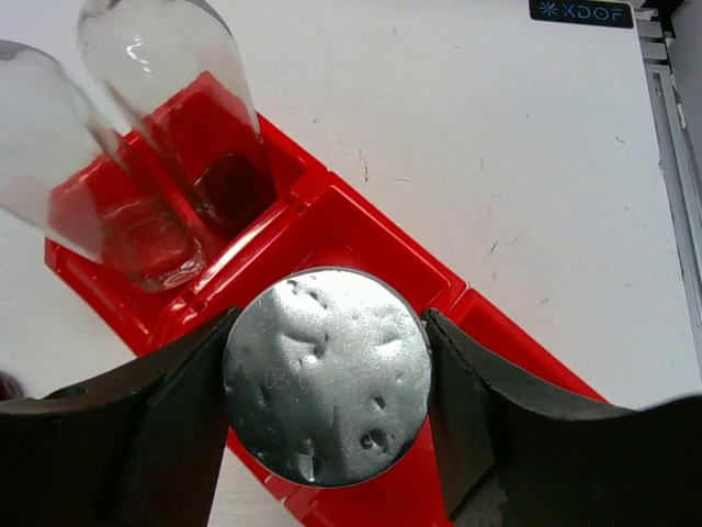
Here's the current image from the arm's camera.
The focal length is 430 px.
Operator: the depth at the red tray @ [516, 331], in inches?
Robot: I'd estimate 10 inches.
Operator: Which of pixel [219, 288] or the silver-capped shaker @ [326, 384] is the shorter distance from the camera?
Robot: It looks like the silver-capped shaker @ [326, 384] is nearer.
Operator: If I'm looking through this camera, how far away is pixel [385, 463], in inches?
Robot: That's 4 inches.
Operator: Tell me if pixel [313, 69] is nearer to the camera than 8.5 inches. Reply YES or NO.
Robot: NO
Operator: depth check: pixel [154, 88] vs pixel [10, 320], which is farther
Robot: Pixel [10, 320], it's more distant.
Operator: Let me know the depth of pixel [3, 307]. Give it in inches.
Robot: Close to 13 inches.
Operator: At what distance from the camera does pixel [64, 352] appear, in inches?
Robot: Depth: 13 inches.
Operator: How far apart, point to point, are the red tray @ [516, 331] and the silver-capped shaker @ [326, 384], in inches?
Robot: Close to 7 inches.
